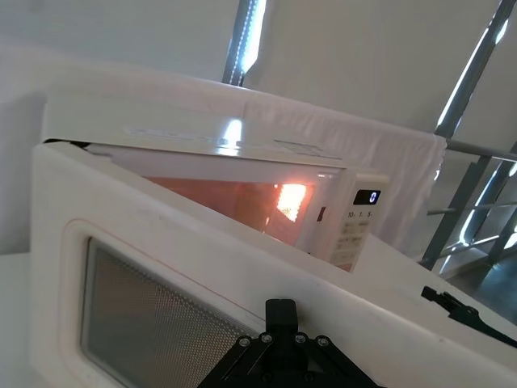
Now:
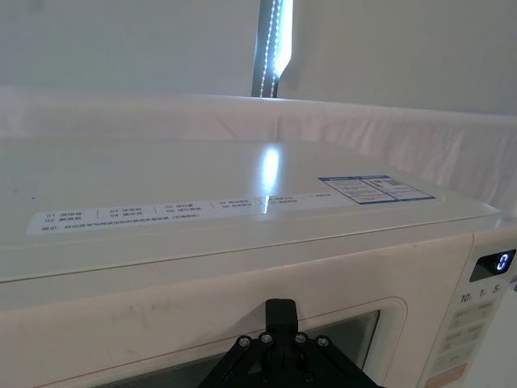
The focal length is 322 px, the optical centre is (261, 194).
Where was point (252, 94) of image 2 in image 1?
[224, 82]
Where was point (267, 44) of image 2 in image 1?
[239, 45]
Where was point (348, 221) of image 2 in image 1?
[290, 158]
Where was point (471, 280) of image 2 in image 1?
[354, 203]
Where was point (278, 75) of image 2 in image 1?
[245, 71]
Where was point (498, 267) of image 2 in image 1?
[370, 200]
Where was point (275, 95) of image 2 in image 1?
[241, 86]
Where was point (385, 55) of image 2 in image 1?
[330, 68]
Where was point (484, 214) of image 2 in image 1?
[366, 169]
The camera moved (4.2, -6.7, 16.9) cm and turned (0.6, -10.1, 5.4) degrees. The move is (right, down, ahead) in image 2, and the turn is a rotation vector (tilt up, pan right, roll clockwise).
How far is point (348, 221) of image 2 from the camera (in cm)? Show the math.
Same point in image 1: (290, 158)
Lens distortion: small
With the camera's turn undone = (290, 158) rotated by (-0.6, 10.1, -5.4) degrees = (345, 155)
Parallax in y = 155 − 221 = -66 px
Pixels from centre = 155 − 194 = -39 px
Depth = (focal length × move down − pixels from centre × move ahead) ÷ parallax = (322 × (-6.7) − (-39) × 16.9) ÷ (-66) = (-2157.4 − (-659.1)) ÷ (-66) = -1498.3 ÷ (-66) = 22.7 cm
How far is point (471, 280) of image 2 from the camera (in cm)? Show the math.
Same point in image 1: (354, 203)
Lens distortion: small
With the camera's turn undone = (354, 203) rotated by (-0.6, 10.1, -5.4) degrees = (420, 195)
Parallax in y = 195 − 280 = -85 px
Pixels from centre = 195 − 194 = 1 px
Depth = (focal length × move down − pixels from centre × move ahead) ÷ parallax = (322 × (-6.7) − 1 × 16.9) ÷ (-85) = (-2157.4 − 16.9) ÷ (-85) = -2174.3 ÷ (-85) = 25.6 cm
